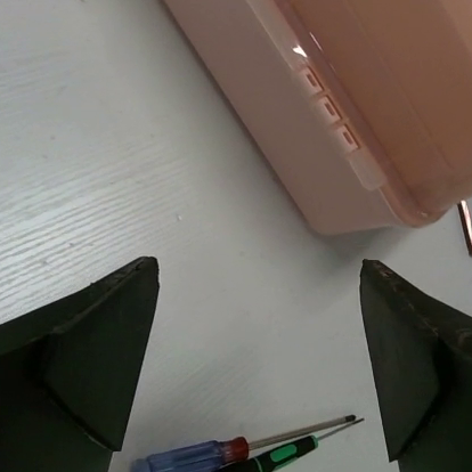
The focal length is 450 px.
Operator: Is my hand over to the right of the blue-and-red screwdriver @ (192, 462)?
Robot: Yes
Operator: Straight-line check: does the green screwdriver @ (252, 468) lie more than 50 cm from the fingertips?
Robot: No
